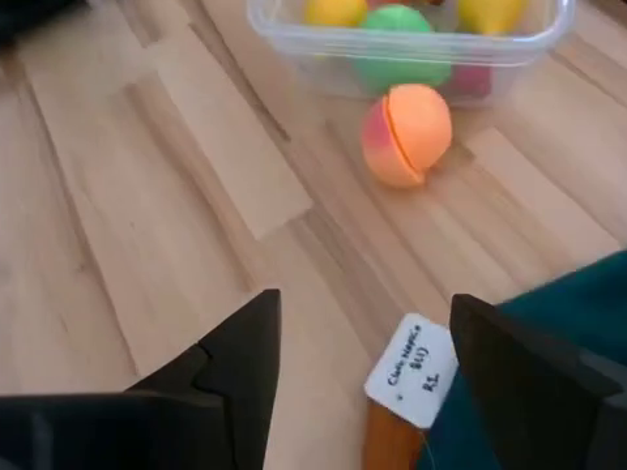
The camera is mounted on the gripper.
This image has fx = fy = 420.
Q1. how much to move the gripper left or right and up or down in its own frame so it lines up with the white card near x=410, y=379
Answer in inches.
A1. 1.3 right, 3.2 down

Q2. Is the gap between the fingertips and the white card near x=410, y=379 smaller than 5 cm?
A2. no

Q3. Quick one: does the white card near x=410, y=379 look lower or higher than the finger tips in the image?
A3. lower

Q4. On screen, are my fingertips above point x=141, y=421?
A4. yes

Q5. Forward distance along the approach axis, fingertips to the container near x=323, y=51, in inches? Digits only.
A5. 6.4

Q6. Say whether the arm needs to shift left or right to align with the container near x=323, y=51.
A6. left

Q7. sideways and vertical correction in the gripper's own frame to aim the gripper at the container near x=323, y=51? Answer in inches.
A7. 0.4 left, 2.8 up

